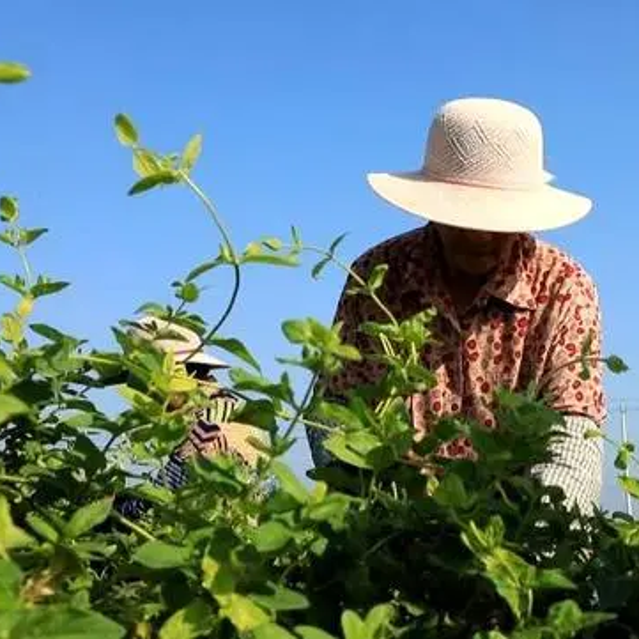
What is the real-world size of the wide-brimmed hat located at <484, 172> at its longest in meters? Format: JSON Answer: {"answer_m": 0.35}
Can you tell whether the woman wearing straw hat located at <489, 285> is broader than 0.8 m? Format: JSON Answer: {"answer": false}
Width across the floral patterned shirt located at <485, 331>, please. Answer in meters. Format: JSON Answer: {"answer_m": 0.43}
